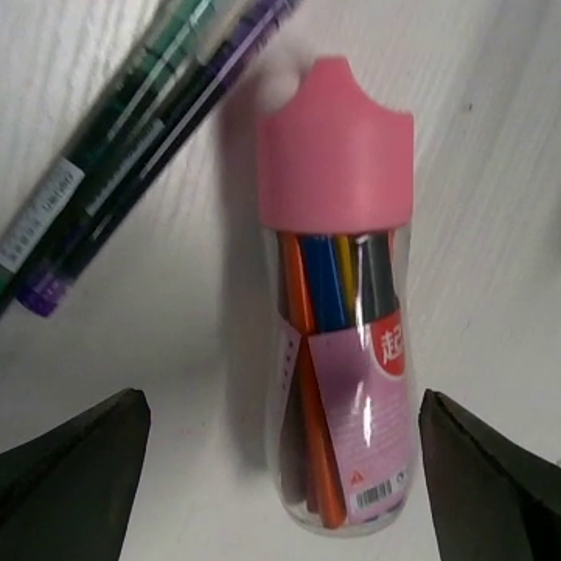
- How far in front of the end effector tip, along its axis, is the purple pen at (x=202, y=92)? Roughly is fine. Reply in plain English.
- Counting only the direction the gripper points, the purple pen at (x=202, y=92) is ahead of the jaw tips by 7 centimetres.
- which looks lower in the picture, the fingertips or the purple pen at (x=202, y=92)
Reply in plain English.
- The fingertips are lower in the picture.
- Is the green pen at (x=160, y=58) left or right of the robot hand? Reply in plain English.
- To line up with the green pen at (x=160, y=58), the gripper must shift left.
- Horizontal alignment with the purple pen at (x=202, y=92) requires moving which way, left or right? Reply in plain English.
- Measured against the claw, the purple pen at (x=202, y=92) lies left.
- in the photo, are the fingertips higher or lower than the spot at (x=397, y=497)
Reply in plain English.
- In the photo, the fingertips appear higher than the spot at (x=397, y=497).
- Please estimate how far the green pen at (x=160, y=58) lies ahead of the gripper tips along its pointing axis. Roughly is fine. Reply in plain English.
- The fingertips would draw even with the green pen at (x=160, y=58) after a forward move of 7 centimetres.
